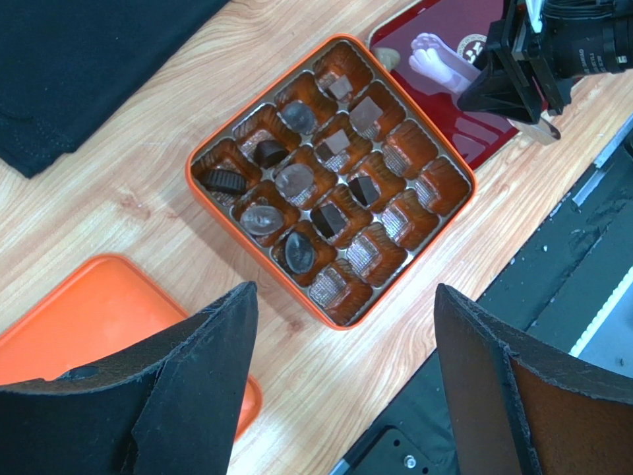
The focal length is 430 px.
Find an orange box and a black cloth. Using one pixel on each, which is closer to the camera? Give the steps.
Orange box: pixel (398, 152), depth ~ 38.8 cm
Black cloth: pixel (35, 66), depth ~ 32.9 cm
Depths: 32.9 < 38.8
Closer: black cloth
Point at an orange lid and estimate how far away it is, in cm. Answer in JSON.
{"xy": [108, 307], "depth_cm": 34.0}
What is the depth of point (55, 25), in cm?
33.5
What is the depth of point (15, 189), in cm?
32.9
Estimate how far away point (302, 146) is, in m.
0.344
